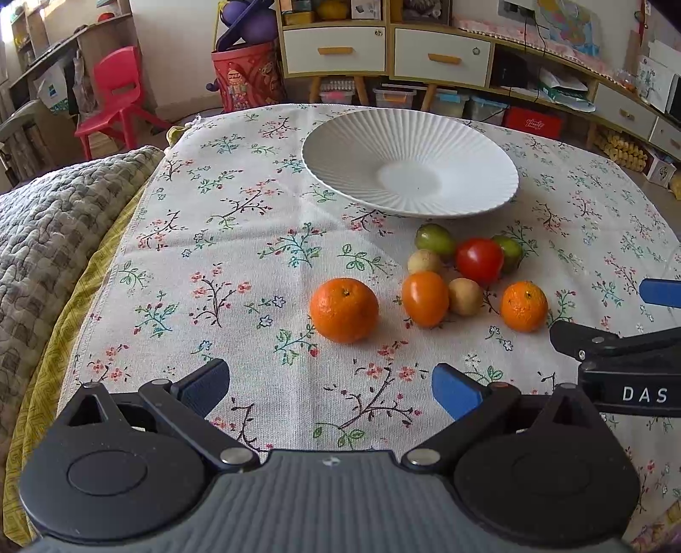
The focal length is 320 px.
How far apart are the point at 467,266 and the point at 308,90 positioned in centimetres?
124.7

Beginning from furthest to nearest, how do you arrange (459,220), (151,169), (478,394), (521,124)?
(521,124) > (151,169) > (459,220) > (478,394)

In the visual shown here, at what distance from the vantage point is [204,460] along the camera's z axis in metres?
0.059

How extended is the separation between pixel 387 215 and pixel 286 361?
15.8 cm

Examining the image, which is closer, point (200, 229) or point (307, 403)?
point (307, 403)

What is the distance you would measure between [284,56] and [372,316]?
1.148m

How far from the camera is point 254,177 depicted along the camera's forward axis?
321 mm

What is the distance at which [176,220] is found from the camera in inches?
11.15

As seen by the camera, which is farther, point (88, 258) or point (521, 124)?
point (521, 124)

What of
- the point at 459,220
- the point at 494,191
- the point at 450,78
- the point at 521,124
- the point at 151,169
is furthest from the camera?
the point at 521,124

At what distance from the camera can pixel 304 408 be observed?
0.174 meters

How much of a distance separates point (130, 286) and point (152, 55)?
1598 mm

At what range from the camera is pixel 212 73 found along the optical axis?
1.176m

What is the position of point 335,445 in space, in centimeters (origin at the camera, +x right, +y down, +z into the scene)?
(0.2, 8.5, 16.1)

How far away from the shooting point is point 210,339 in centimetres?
20.5

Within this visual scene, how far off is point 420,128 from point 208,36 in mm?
1362

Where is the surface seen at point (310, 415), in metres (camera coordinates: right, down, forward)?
(-0.012, 0.071, 0.171)

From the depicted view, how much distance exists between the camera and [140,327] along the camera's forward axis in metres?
0.211

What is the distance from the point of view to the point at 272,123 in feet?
1.284

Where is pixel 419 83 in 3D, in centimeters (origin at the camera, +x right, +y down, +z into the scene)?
(34.2, -80.8, 101.0)

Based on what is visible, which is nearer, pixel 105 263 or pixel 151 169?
pixel 105 263

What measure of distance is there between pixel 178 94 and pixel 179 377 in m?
1.651

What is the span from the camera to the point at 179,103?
1.272 metres
